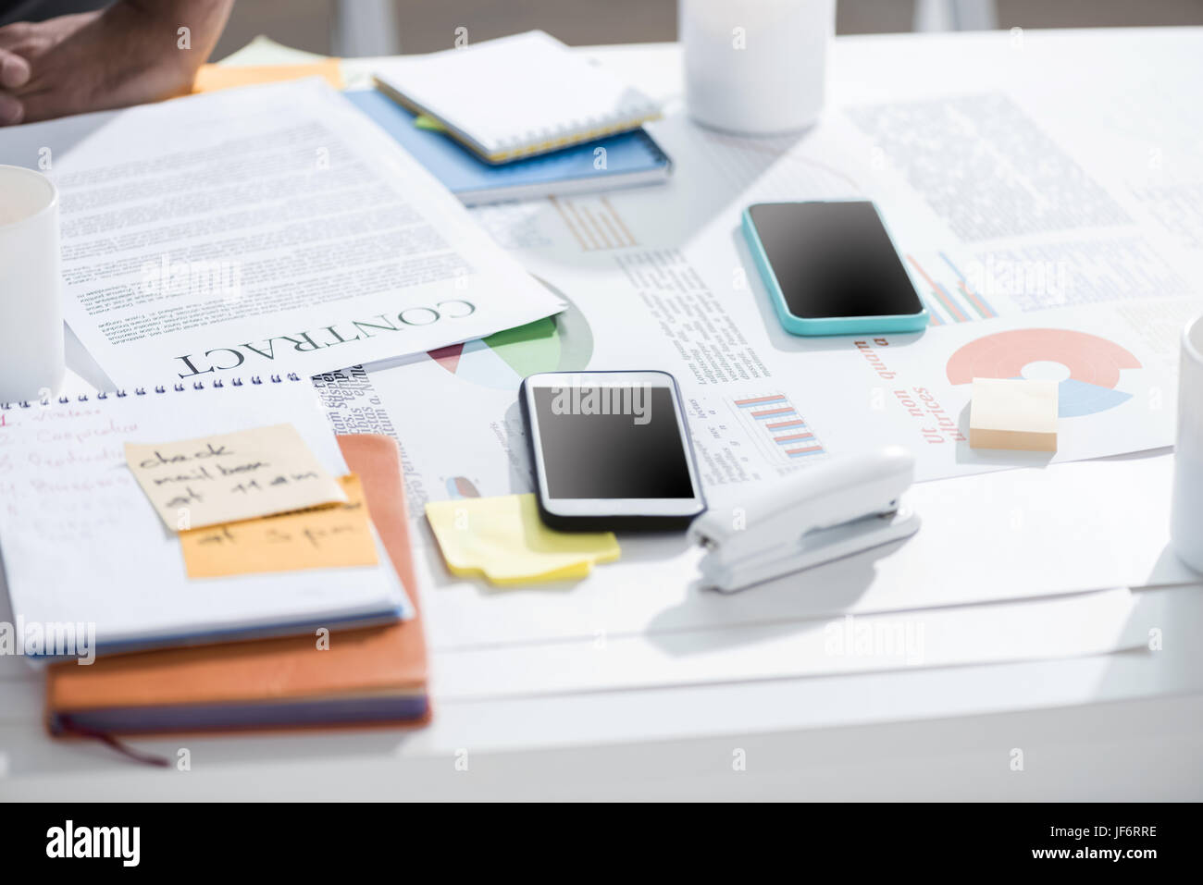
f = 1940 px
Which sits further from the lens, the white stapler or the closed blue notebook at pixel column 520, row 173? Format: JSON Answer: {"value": "closed blue notebook"}
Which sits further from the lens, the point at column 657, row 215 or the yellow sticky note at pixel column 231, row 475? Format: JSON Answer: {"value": "point at column 657, row 215"}
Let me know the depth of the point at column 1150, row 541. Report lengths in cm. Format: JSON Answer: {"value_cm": 79.2}
